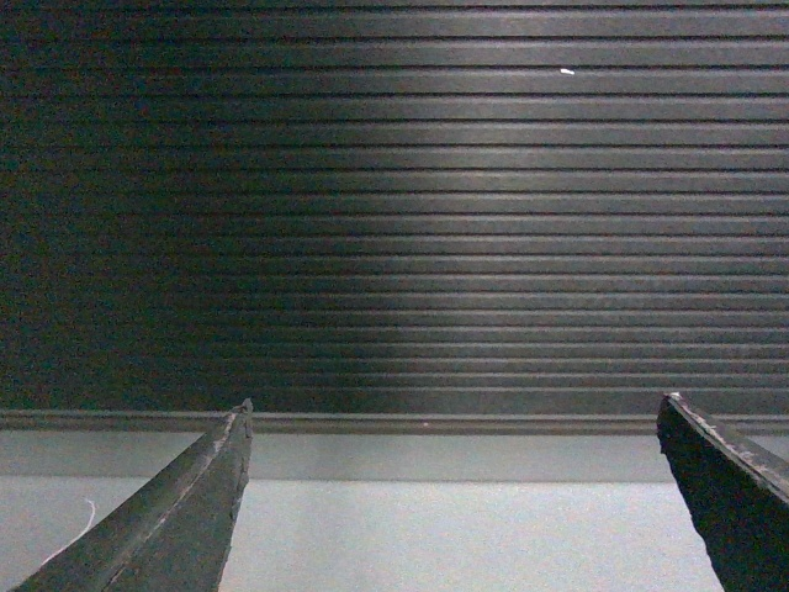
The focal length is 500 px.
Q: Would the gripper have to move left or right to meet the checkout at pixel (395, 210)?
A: Left.
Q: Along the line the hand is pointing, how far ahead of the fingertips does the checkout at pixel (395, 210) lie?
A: 15.2 in.
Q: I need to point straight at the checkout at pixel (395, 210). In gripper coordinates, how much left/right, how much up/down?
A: Left 0.9 in / down 3.6 in.
